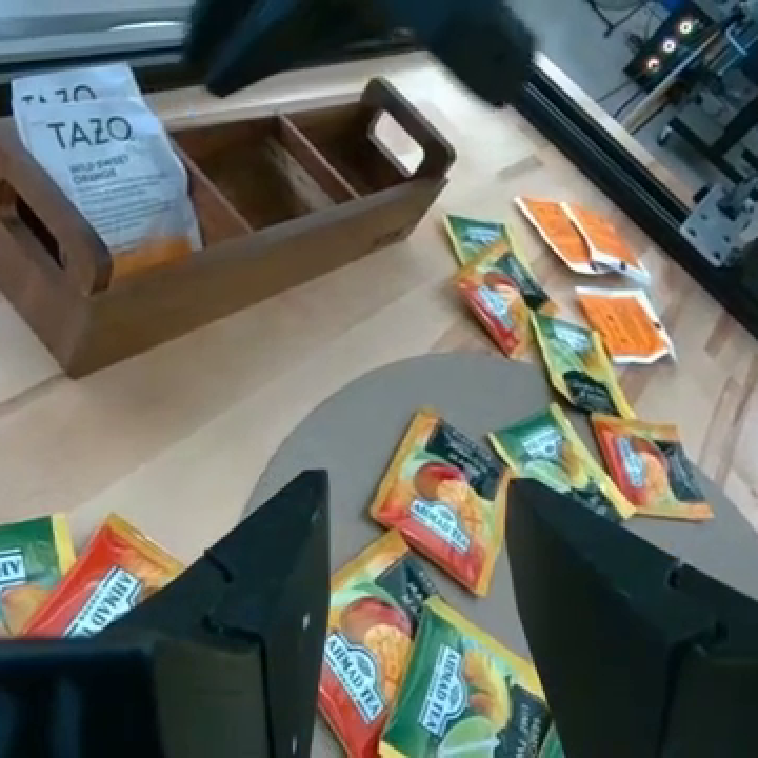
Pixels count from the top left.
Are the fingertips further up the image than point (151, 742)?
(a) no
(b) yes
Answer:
(b)
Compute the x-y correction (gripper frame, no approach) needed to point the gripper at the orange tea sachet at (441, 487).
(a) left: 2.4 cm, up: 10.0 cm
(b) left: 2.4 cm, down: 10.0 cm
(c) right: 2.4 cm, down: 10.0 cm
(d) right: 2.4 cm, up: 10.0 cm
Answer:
(c)
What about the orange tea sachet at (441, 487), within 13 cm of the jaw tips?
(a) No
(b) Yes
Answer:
(a)
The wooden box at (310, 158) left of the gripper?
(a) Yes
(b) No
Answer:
(a)
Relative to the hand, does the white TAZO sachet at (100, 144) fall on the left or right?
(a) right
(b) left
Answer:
(b)
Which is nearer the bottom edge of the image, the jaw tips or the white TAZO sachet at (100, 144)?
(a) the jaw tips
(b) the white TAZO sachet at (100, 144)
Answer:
(a)
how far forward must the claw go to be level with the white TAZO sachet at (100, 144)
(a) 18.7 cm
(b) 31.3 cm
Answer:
(a)
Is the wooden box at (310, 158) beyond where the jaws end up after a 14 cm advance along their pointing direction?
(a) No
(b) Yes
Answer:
(b)
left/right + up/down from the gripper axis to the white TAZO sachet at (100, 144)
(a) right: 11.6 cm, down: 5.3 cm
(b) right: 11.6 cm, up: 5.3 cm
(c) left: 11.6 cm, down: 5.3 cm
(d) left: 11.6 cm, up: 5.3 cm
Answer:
(d)
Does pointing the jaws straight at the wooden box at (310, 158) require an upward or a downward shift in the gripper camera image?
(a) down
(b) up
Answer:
(b)
